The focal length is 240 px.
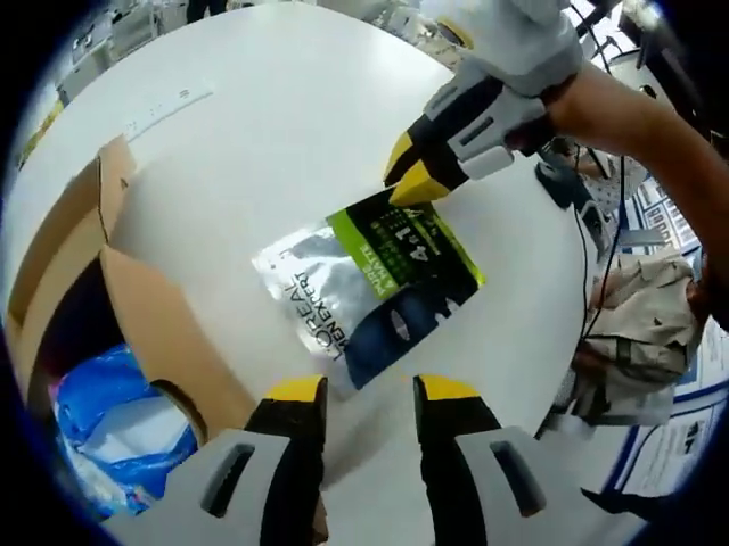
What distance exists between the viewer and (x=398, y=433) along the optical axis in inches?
5.95

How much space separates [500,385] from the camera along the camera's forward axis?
18.8 centimetres

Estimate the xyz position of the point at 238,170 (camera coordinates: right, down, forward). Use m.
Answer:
(-0.116, -0.087, 0.171)

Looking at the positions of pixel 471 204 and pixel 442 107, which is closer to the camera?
pixel 442 107

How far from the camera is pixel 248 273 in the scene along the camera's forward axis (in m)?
0.153

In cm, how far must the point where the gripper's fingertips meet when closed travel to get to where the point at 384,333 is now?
4.6

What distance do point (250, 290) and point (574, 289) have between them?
16.20 inches

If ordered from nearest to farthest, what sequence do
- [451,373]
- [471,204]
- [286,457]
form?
[286,457] → [451,373] → [471,204]

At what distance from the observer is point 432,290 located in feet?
0.623

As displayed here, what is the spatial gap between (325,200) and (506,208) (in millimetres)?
215

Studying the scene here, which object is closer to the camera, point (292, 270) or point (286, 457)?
point (286, 457)

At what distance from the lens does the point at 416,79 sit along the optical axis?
29.9 centimetres

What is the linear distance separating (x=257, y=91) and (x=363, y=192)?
19.5cm

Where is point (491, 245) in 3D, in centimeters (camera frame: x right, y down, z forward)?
(12.3, -2.7, 22.9)

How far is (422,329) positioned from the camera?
7.00 inches

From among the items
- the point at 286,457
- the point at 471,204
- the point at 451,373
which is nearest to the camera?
the point at 286,457

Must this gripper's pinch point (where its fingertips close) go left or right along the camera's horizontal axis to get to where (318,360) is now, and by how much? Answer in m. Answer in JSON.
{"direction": "left", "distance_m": 0.035}

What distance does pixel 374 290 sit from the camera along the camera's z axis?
17.5 centimetres

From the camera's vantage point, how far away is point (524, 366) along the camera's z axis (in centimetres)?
20.3

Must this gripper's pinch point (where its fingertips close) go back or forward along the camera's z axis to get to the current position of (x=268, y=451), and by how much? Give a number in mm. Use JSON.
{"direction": "back", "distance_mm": 78}

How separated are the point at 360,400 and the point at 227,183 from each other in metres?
0.201

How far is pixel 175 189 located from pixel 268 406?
0.197 m

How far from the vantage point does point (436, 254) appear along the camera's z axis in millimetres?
201

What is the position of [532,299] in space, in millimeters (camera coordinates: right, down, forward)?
(181, 33, 230)

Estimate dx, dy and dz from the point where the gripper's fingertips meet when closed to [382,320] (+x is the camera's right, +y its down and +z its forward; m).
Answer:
(0.009, -0.015, 0.046)

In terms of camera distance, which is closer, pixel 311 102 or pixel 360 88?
pixel 311 102

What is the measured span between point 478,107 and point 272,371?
228 millimetres
